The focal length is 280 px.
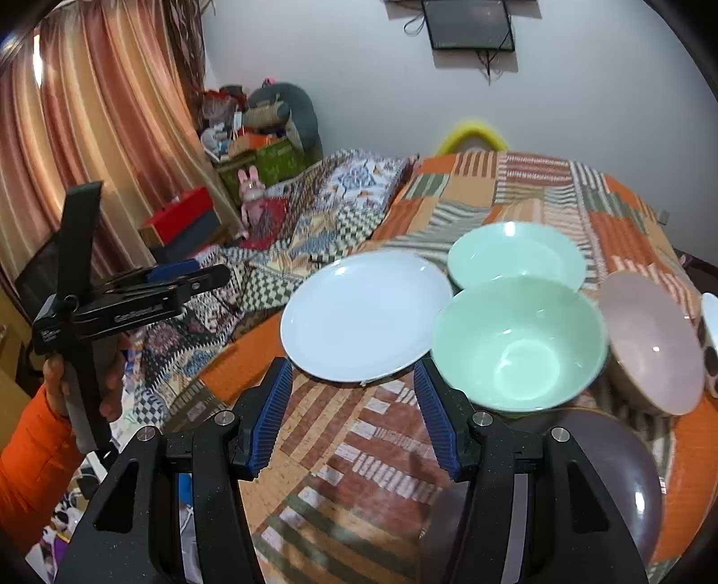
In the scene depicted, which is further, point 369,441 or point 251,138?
point 251,138

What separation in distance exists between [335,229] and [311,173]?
1.106 feet

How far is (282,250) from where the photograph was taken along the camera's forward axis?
65.1 cm

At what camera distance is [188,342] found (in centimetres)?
54.0

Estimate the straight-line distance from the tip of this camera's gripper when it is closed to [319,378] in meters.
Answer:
0.15

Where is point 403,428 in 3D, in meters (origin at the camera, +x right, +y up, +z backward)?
(0.042, -0.106, -0.206)

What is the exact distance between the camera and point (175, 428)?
10.05 inches

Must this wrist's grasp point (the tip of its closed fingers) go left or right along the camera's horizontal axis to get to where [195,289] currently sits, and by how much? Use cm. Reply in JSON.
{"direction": "left", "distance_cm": 12.0}

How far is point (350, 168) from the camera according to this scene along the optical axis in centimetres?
73.1

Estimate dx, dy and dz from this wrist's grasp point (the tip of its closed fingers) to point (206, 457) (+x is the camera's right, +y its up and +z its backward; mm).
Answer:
(-39, -5, 73)

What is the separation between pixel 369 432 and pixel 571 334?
0.19m

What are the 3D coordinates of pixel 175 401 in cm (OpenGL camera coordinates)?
(-23.0, -13.5, -29.1)

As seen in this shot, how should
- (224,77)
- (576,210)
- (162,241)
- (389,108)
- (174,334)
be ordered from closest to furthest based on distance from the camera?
(576,210) → (174,334) → (162,241) → (389,108) → (224,77)

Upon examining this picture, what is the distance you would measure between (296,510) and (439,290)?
25.6 centimetres

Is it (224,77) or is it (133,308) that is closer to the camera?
(133,308)

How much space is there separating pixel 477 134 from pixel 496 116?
0.15 meters

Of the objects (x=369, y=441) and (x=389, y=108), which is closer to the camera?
(x=369, y=441)

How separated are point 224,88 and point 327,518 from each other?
2059 mm

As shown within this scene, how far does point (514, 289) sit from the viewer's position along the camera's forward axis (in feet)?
0.76

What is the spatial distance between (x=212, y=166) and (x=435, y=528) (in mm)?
1821

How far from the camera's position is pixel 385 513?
15.5cm

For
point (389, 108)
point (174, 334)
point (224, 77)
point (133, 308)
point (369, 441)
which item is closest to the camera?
point (133, 308)

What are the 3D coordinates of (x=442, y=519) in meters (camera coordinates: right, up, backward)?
(0.058, -0.140, -0.127)

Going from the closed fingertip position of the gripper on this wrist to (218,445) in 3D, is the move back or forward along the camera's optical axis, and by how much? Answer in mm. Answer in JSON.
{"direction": "back", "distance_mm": 68}

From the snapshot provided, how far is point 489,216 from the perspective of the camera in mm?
474

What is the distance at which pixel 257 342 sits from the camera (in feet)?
1.15

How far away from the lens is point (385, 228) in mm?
565
